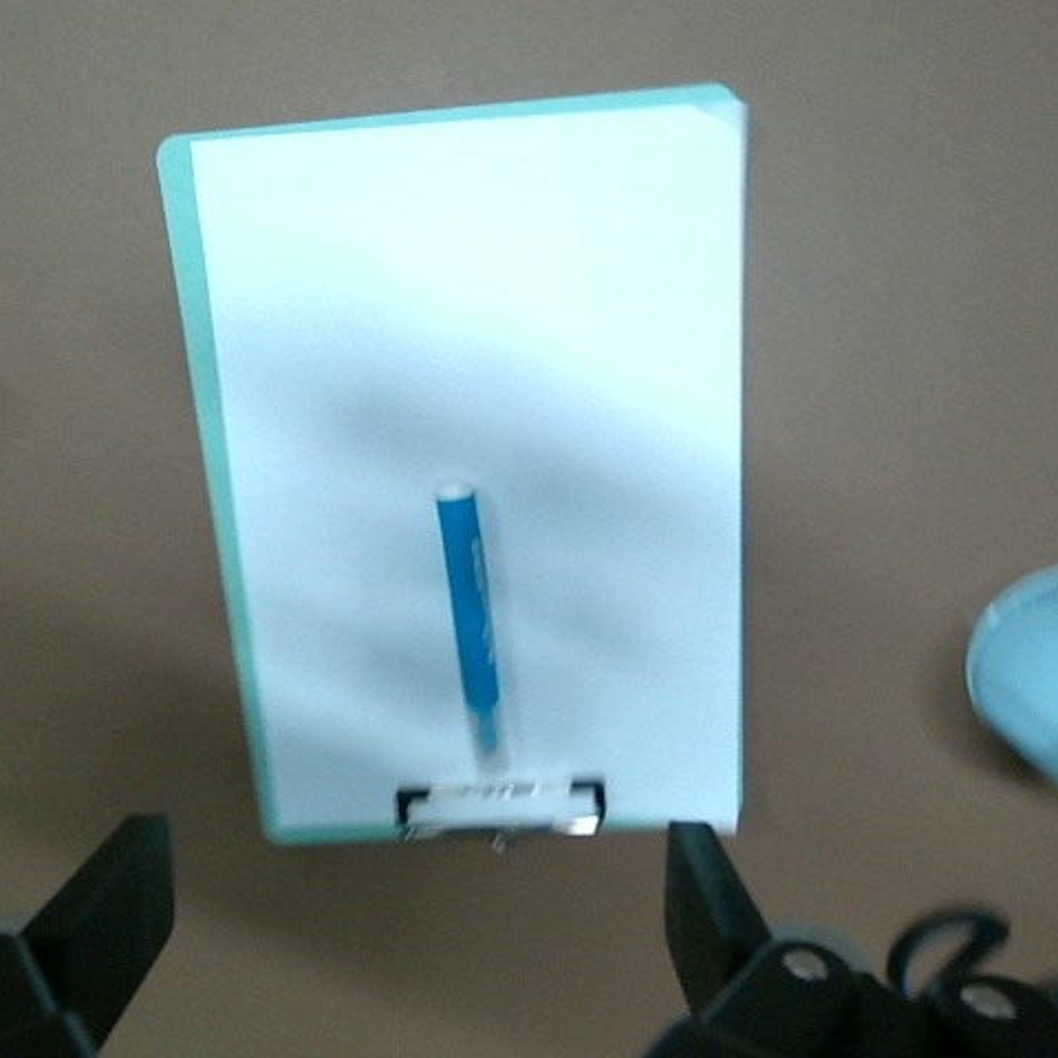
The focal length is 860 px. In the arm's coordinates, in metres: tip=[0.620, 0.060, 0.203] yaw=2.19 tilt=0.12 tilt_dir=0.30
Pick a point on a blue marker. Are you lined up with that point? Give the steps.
Blue marker: pixel (457, 505)
Spot straight below the gripper: (469, 570)
Offset right in the picture: about -0.005 m
Offset up in the picture: about 0.027 m
Picture right, in the arm's axes = (cos(yaw), sin(yaw)) = (cos(2.19), sin(2.19)) = (-0.580, 0.814)
Picture up, in the arm's axes = (-sin(yaw), cos(yaw)) = (-0.814, -0.580)
Move = offset right * picture right + offset up * picture up = -0.005 * (-0.580, 0.814) + 0.027 * (-0.814, -0.580) = (-0.019, -0.020) m
Goal = tip + move = (0.620, 0.060) + (-0.019, -0.020) = (0.601, 0.040) m
Distance to move = sqrt((-0.019)^2 + (-0.020)^2) = 0.028 m
Lined up (within 0.02 m)? 0.028 >= 0.02, so no
